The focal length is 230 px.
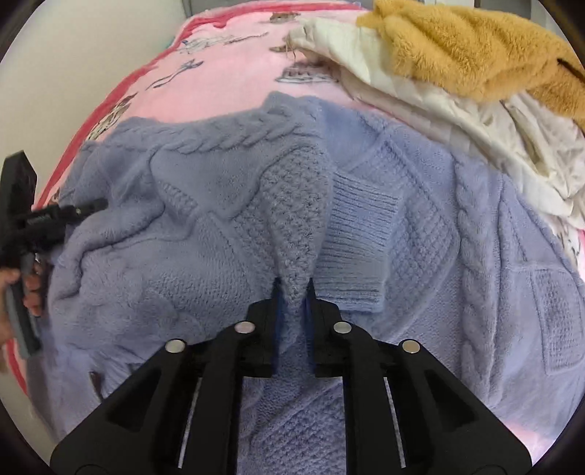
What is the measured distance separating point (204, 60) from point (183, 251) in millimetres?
569

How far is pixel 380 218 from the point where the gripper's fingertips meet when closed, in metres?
0.074

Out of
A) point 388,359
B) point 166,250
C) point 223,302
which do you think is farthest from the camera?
point 166,250

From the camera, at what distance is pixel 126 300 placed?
114mm

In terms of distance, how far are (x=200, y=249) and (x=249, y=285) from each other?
4.2 centimetres

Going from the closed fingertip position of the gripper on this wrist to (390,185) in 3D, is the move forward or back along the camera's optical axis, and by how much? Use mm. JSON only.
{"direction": "forward", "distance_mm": 33}

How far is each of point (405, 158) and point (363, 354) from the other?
16.3cm

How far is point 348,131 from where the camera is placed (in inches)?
7.42

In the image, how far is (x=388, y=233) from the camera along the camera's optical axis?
13.8cm

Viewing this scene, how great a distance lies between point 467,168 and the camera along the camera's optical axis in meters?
0.143

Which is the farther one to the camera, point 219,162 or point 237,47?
point 237,47

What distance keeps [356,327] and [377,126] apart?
178 mm

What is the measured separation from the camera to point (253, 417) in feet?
0.323

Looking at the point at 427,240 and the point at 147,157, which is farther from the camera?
the point at 147,157

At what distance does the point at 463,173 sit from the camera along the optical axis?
142mm

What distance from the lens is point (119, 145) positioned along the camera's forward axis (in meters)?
0.169

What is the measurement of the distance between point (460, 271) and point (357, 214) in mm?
82

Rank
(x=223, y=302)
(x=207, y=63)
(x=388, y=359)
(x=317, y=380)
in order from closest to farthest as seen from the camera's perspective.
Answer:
(x=388, y=359) → (x=317, y=380) → (x=223, y=302) → (x=207, y=63)

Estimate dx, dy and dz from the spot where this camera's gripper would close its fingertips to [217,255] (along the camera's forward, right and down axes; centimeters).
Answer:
(0.5, -4.8, -2.1)

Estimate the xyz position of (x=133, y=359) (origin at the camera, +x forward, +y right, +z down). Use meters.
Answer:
(0.104, -0.106, 0.086)

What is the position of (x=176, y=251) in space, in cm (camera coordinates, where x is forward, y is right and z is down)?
(14.2, -8.1, 1.4)

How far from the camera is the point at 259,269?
12.7 centimetres

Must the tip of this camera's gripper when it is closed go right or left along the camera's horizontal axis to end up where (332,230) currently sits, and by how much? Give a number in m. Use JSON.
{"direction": "right", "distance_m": 0.024}

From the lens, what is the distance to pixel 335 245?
132mm

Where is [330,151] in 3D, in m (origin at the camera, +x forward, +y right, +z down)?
(0.181, 0.033, -0.067)

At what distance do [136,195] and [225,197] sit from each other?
0.329 ft

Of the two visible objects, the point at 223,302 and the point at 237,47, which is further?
the point at 237,47
